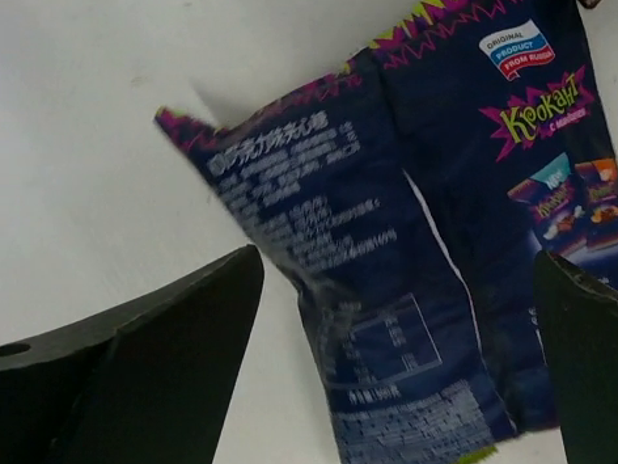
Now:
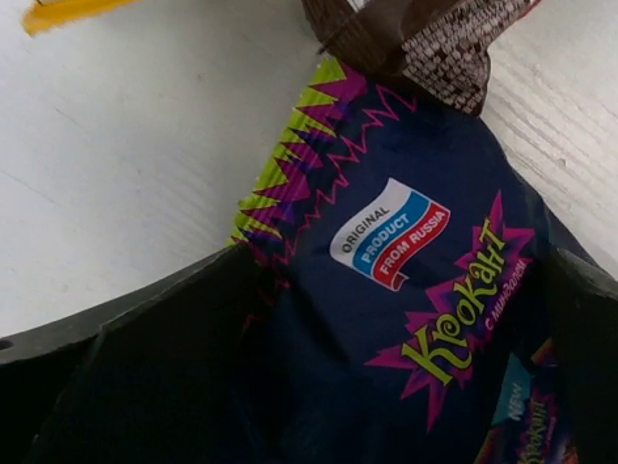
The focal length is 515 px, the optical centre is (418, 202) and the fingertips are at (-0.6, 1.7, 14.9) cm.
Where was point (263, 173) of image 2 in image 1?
out of view
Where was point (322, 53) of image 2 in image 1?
out of view
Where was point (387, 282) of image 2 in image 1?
[506, 73]
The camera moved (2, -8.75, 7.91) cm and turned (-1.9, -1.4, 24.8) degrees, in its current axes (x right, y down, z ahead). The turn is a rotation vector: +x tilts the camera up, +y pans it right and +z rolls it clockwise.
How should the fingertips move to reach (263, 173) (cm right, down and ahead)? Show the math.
Same point in image 1: out of view, so can't triangulate
Depth ≈ 13.1 cm
Right of the camera = (x − centre x) × depth / focal length = (263 − 418) × 13.1 / 515 = -3.9 cm
Down from the camera = (y − centre y) × depth / focal length = (173 − 202) × 13.1 / 515 = -0.7 cm
Offset = (right, down, depth) − fingertips = (-3.9, -0.7, 13.1) − (-0.6, 1.7, 14.9) = (-3.3, -2.4, -1.8) cm
Between the fingers? no
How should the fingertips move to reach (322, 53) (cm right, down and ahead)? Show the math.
Same point in image 1: out of view, so can't triangulate
Depth ≈ 13.9 cm
Right of the camera = (x − centre x) × depth / focal length = (322 − 418) × 13.9 / 515 = -2.6 cm
Down from the camera = (y − centre y) × depth / focal length = (53 − 202) × 13.9 / 515 = -4.0 cm
Offset = (right, down, depth) − fingertips = (-2.6, -4.0, 13.9) − (-0.6, 1.7, 14.9) = (-2.0, -5.7, -1.0) cm
Between the fingers? no
